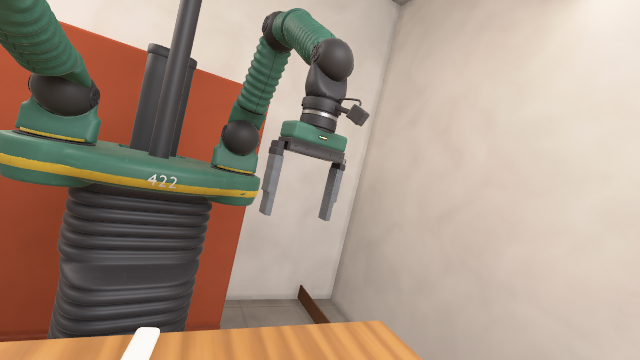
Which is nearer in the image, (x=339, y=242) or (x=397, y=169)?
(x=397, y=169)

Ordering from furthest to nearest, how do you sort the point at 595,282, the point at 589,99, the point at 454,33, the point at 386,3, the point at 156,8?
the point at 386,3, the point at 454,33, the point at 156,8, the point at 589,99, the point at 595,282

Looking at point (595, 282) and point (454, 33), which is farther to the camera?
point (454, 33)

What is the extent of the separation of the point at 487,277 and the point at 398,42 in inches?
73.55

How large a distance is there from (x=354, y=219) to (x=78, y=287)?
1929 millimetres

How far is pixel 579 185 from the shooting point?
41.97 inches

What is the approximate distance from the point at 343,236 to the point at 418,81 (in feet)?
4.502

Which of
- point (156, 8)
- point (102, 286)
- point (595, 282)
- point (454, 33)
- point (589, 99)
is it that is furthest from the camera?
point (454, 33)

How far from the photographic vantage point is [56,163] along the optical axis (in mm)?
531

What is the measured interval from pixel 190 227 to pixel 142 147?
0.981 feet

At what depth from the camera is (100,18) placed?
149.7 centimetres

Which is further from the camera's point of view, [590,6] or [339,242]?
[339,242]

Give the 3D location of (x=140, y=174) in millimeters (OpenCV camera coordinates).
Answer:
(-378, -12, 575)

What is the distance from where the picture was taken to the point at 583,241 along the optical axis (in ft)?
3.364

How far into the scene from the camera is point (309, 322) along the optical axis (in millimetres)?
1978

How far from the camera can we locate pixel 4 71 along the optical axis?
42.40 inches

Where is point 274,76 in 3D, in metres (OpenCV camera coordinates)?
(-0.120, -0.273, 0.719)

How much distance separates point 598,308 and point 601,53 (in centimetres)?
97.1

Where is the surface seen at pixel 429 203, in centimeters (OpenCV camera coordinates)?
(67.2, 14.4, 167.6)

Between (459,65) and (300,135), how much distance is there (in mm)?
1656

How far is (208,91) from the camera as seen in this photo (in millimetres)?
1398

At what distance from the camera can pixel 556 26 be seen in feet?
4.078

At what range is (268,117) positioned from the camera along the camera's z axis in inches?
77.42
